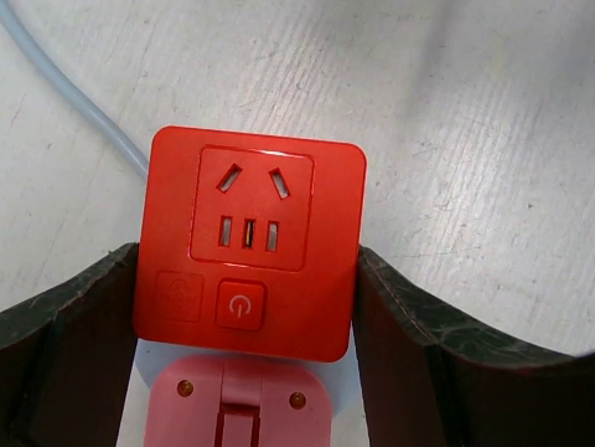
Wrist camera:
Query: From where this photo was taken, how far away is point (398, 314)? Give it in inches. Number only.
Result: 4
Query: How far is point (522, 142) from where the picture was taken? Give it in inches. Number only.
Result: 9
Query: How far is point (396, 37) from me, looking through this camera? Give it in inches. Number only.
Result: 9
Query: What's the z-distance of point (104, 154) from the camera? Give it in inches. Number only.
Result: 9
